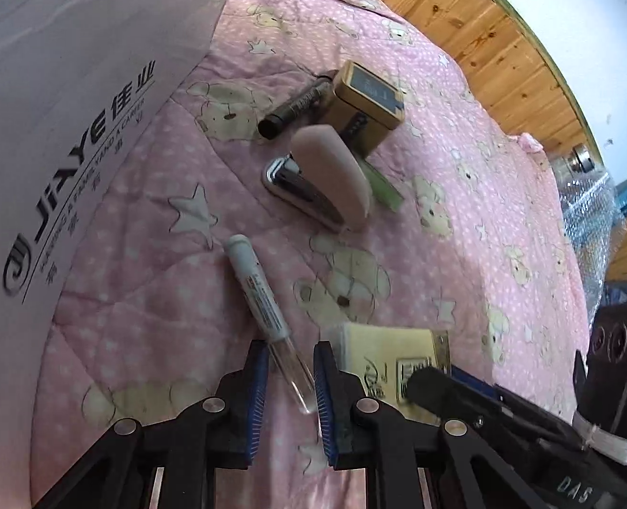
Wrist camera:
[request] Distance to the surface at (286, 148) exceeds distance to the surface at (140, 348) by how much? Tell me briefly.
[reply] By about 0.076m.
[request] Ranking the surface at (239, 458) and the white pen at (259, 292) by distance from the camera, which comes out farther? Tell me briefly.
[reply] The white pen at (259, 292).
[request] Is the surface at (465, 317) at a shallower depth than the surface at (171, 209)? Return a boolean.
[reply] False
